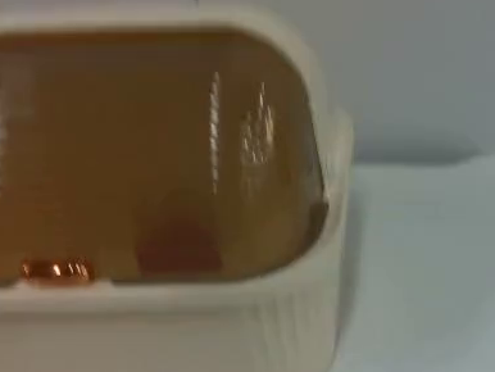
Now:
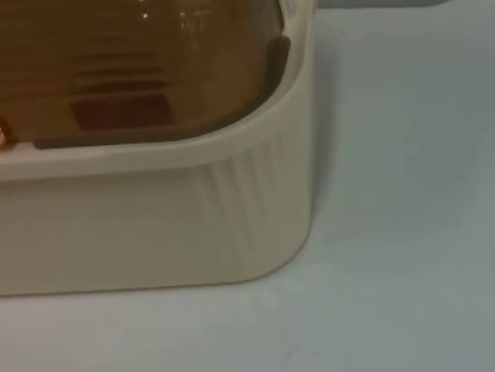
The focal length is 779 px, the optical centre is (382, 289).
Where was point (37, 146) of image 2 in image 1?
[114, 283]
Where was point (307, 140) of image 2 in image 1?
[337, 282]
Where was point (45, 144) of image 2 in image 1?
[120, 281]
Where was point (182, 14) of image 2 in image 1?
[244, 182]
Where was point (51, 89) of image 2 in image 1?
[131, 237]
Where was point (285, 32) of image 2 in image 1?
[325, 199]
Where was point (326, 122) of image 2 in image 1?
[352, 264]
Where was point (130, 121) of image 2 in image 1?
[193, 265]
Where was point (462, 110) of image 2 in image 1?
[472, 259]
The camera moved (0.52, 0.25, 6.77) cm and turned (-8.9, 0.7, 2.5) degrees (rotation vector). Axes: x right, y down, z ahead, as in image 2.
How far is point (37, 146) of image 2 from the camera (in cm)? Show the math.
In image 1: (114, 283)
Lens distortion: too large to triangulate
Estimated depth ≈ 40.7 cm
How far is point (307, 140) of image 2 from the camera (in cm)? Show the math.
In image 1: (337, 282)
Lens distortion: small
Corrected for the turn = (337, 282) rotated by (8.9, -0.7, -2.5) degrees = (324, 162)
Shift in y = 162 - 140 = 22 px
Pixels from centre = 162 - 289 = -127 px
Depth = (focal length · move down - pixels from centre · move ahead) / shift = (779 · 0.25 - (-127) · 6.77) / 22 = (194.75 - (-859.79)) / 22 = 1054.54 / 22 = 47.9 cm
